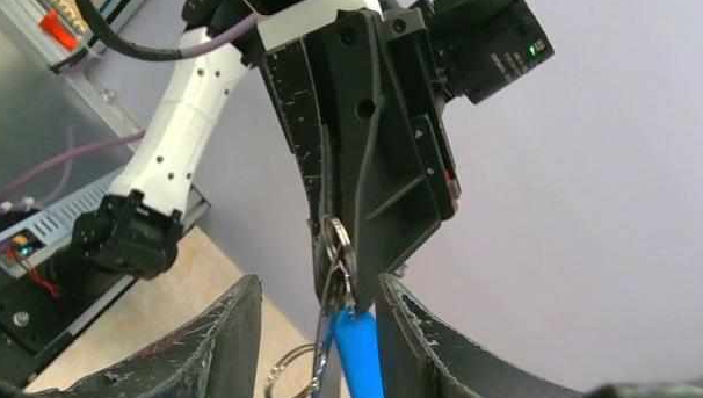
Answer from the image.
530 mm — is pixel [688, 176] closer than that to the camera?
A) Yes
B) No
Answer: B)
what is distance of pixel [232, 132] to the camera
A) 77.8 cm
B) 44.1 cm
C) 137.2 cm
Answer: A)
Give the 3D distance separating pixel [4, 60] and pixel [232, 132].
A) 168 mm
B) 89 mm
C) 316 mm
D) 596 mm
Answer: C)
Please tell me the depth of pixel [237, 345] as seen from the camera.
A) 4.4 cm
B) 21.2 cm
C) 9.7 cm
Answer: C)
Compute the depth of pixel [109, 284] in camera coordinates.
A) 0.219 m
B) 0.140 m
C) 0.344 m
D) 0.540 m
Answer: D)
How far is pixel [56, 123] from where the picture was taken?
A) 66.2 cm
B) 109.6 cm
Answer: A)
